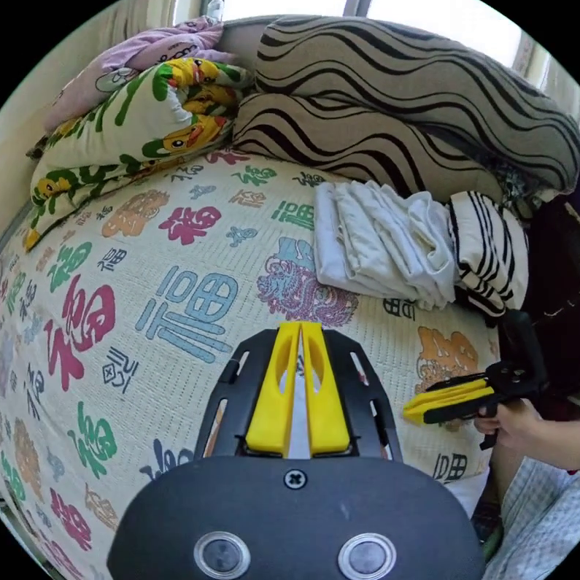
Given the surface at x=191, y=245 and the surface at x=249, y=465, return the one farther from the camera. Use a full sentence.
Between the surface at x=191, y=245 and the surface at x=249, y=465, the more distant from the lens is the surface at x=191, y=245.
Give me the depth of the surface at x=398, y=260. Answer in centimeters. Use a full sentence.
The surface at x=398, y=260 has a depth from the camera of 37.7 cm.
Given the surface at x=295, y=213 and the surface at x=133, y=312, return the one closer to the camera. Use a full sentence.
Between the surface at x=295, y=213 and the surface at x=133, y=312, the one more in the foreground is the surface at x=133, y=312.
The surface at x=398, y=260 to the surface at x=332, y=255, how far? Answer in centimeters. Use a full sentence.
Measured in 3D, the distance from the surface at x=398, y=260 to the surface at x=332, y=255 is 14.9 cm.
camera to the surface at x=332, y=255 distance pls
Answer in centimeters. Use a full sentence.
From the lens, the surface at x=332, y=255 is about 46.5 cm away.
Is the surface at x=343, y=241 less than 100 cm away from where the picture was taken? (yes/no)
Yes
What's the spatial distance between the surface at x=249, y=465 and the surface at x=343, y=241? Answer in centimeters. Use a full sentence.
Measured point to point, the surface at x=249, y=465 and the surface at x=343, y=241 are 49.3 cm apart.
